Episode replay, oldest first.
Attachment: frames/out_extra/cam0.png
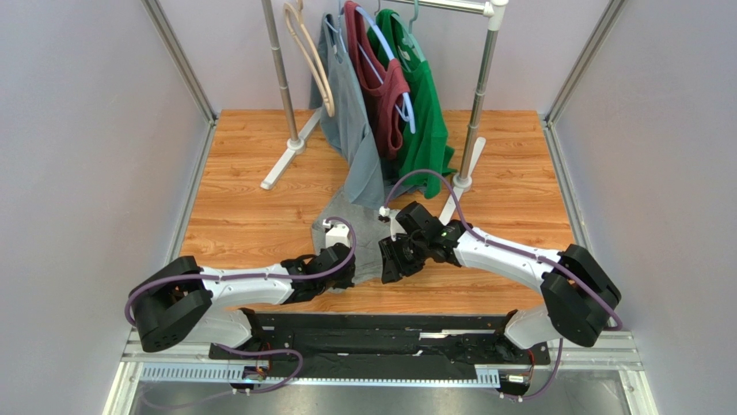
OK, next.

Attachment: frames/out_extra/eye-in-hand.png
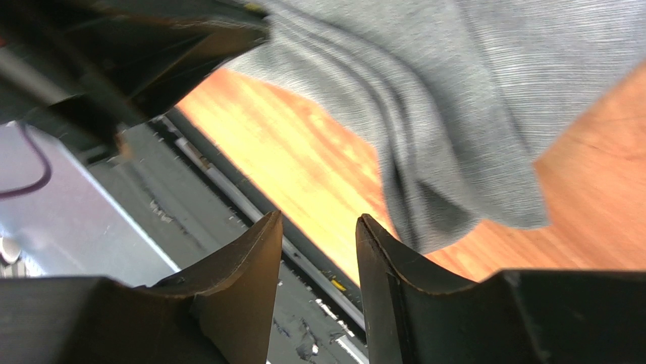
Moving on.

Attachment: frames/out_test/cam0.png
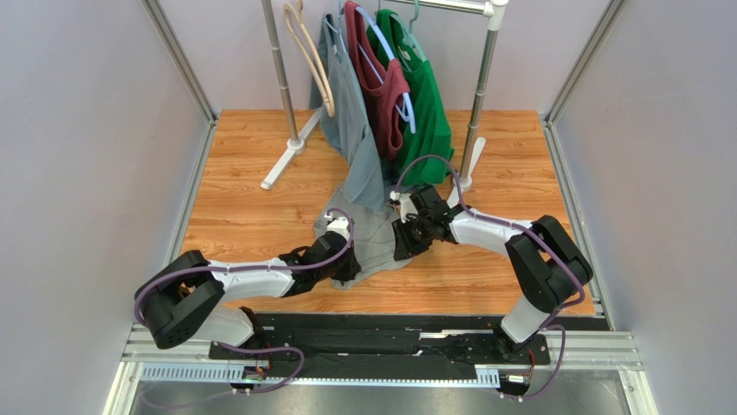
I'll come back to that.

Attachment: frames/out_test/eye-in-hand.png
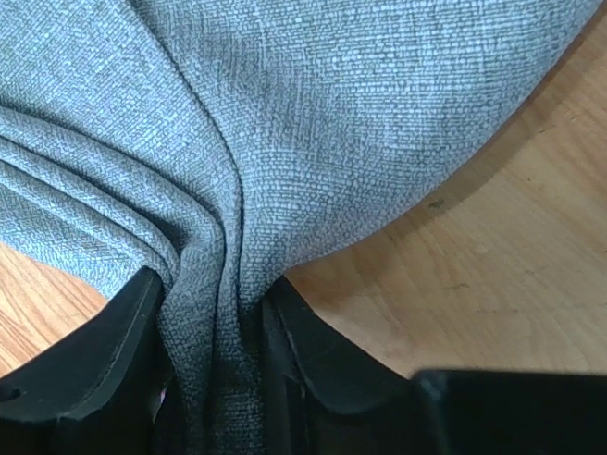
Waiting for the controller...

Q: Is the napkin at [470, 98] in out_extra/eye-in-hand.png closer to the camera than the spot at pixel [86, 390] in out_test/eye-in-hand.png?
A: Nope.
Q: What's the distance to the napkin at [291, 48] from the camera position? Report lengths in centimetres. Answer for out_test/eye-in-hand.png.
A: 12.7 centimeters.
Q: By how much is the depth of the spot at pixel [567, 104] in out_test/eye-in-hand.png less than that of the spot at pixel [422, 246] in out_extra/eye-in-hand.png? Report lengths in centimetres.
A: 5.5 centimeters.
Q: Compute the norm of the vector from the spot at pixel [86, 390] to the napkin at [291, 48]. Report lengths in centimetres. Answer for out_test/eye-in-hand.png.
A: 8.4 centimeters.
